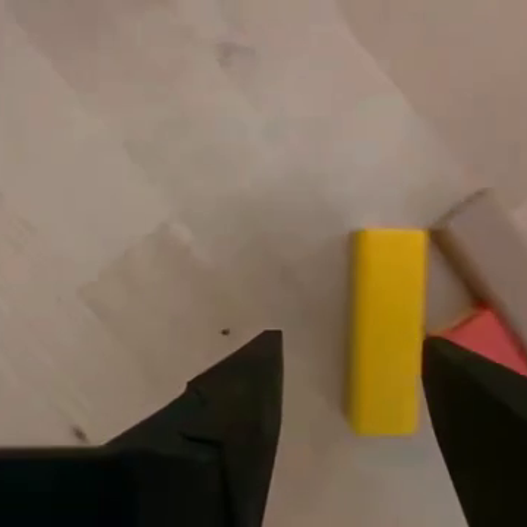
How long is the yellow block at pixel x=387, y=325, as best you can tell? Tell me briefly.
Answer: Around 7.2 cm long.
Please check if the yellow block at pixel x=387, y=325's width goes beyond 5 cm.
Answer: No
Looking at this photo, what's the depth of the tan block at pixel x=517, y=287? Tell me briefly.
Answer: Somewhere near 16.4 cm.
